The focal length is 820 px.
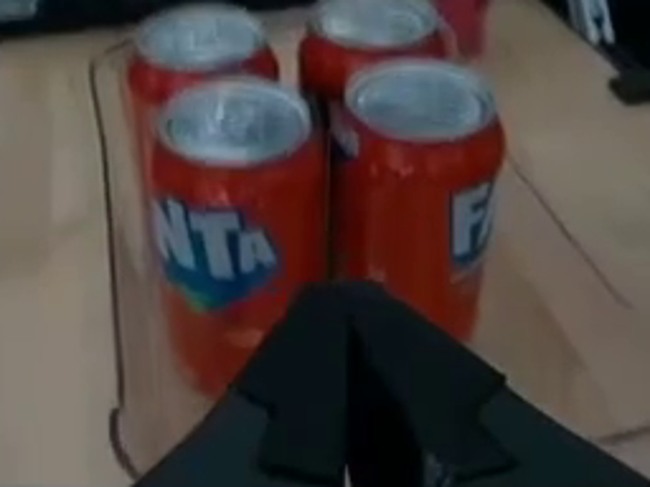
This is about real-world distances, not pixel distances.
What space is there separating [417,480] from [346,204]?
0.761ft

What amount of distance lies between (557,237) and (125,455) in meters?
0.244

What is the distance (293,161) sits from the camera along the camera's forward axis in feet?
0.859

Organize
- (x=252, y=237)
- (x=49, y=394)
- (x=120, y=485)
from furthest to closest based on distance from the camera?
1. (x=49, y=394)
2. (x=120, y=485)
3. (x=252, y=237)

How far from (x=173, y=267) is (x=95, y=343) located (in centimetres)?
10.8

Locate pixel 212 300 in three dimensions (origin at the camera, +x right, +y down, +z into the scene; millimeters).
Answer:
(-40, 20, 286)

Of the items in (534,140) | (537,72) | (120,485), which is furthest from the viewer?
(537,72)

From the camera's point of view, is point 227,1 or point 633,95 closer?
point 633,95

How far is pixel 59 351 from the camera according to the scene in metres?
0.370

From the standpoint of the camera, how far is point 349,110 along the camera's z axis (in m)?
0.292

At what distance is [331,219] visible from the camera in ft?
1.020

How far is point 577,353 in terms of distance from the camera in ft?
1.241

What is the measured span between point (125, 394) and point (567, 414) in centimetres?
18.5

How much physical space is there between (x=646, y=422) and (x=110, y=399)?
221 mm

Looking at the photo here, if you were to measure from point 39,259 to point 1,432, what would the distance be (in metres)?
0.107

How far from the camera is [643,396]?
0.362m

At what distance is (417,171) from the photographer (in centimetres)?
27.7

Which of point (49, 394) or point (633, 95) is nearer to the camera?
point (49, 394)

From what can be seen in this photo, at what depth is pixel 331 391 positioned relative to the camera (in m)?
0.075

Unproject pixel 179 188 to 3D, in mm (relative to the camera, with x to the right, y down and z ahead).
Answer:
(-48, -18, 263)

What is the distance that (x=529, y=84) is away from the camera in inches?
22.00

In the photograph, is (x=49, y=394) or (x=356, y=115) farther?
(x=49, y=394)

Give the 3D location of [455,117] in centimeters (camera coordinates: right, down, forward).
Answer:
(4.5, -4.4, 28.9)
